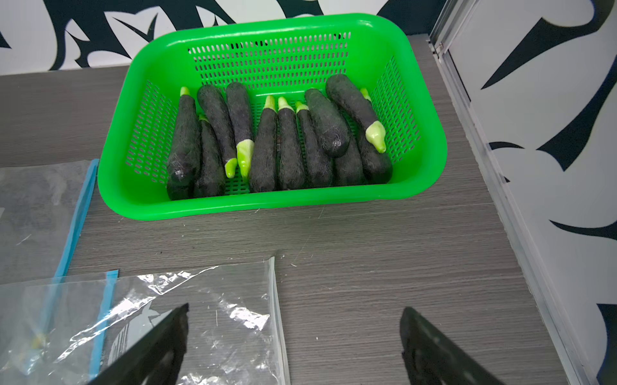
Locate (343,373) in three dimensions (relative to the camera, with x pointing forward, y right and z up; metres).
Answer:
(0.232, 0.050, -0.180)

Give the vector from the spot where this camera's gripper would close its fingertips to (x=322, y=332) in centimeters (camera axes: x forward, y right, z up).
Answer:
(15.2, 2.9, -9.8)

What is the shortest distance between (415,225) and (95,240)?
445 mm

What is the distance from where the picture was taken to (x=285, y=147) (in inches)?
11.46

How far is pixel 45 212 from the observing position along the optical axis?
33.1cm

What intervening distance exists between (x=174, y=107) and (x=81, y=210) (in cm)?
20.0

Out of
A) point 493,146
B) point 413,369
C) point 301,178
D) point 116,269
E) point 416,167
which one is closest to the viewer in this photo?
point 413,369

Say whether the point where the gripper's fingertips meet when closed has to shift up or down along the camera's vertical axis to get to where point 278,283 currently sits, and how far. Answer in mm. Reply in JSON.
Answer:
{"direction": "down", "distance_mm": 54}

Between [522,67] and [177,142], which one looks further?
[522,67]

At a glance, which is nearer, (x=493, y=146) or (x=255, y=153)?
(x=255, y=153)

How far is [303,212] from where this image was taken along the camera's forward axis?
30.2 centimetres

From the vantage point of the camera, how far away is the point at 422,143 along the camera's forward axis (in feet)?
0.757

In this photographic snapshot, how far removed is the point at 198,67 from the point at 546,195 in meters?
0.523

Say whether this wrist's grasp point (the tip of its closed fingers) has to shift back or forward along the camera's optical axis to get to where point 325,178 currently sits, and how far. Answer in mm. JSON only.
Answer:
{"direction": "forward", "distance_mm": 169}

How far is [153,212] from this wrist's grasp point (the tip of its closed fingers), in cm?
18.7

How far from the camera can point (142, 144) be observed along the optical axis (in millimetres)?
272

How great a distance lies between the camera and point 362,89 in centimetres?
34.4

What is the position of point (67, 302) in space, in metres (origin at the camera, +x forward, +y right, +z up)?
(0.277, -0.295, -0.130)

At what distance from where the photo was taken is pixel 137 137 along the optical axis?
268 millimetres

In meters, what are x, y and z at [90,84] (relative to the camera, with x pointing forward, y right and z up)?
(0.439, -0.420, 0.209)

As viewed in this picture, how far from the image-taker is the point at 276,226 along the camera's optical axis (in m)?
0.298

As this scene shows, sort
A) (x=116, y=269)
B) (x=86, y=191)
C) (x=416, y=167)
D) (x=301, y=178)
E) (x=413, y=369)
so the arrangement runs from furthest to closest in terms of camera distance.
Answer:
(x=86, y=191) → (x=116, y=269) → (x=301, y=178) → (x=416, y=167) → (x=413, y=369)

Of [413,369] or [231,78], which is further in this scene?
[231,78]

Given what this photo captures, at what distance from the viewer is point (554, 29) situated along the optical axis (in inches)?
10.73

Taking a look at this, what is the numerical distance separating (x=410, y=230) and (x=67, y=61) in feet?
2.379

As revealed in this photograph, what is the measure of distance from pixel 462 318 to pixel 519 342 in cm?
5.6

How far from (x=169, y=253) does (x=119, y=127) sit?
15.8cm
